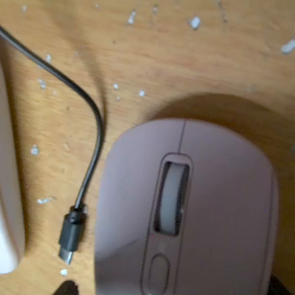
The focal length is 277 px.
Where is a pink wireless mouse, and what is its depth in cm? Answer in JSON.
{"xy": [184, 216], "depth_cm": 7.8}
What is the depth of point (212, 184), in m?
0.078
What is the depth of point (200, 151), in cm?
8.1
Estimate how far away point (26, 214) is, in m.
0.142
